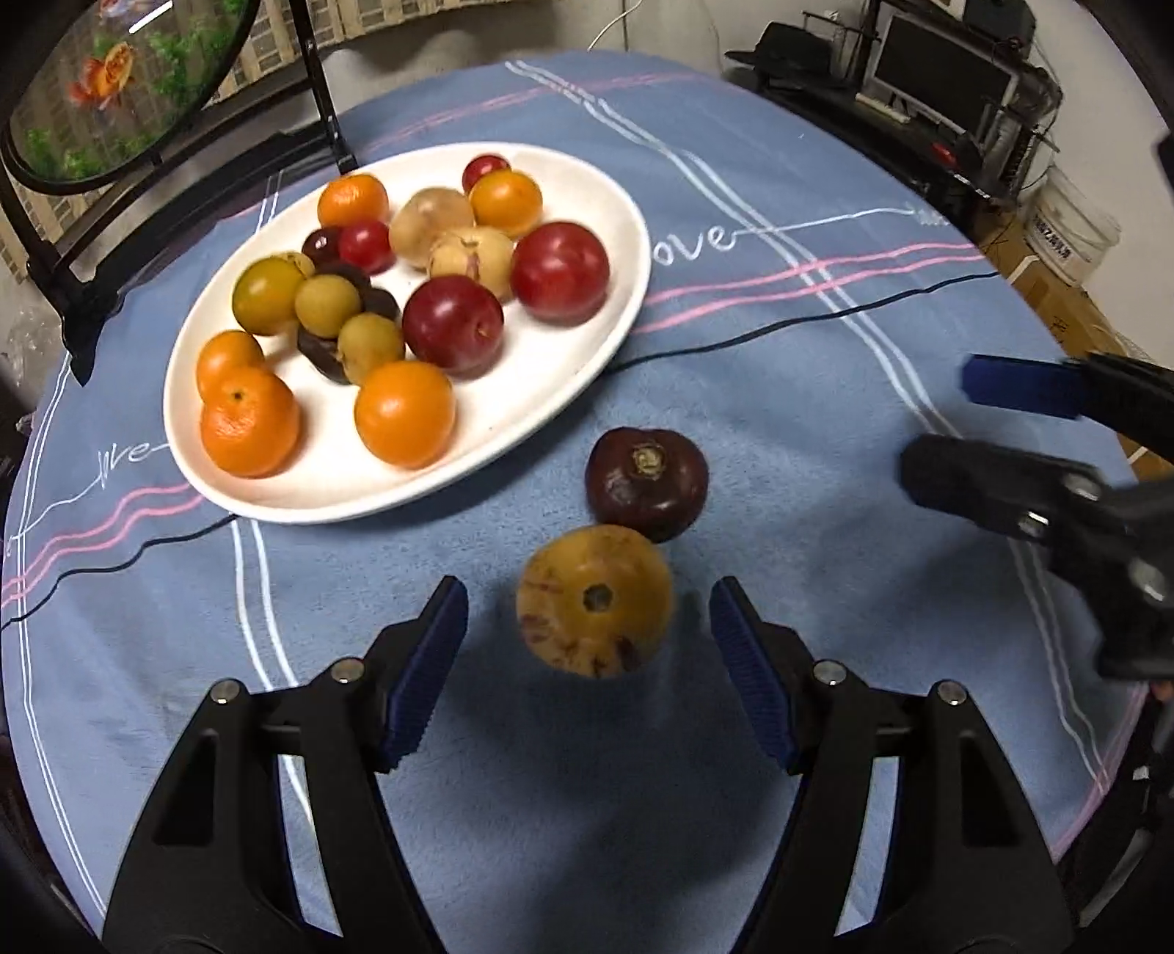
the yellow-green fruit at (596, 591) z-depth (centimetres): 11.7
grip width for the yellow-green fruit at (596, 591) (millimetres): 43
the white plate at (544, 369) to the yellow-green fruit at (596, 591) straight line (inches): 3.7
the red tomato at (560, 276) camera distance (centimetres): 16.1
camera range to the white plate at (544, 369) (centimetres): 17.4
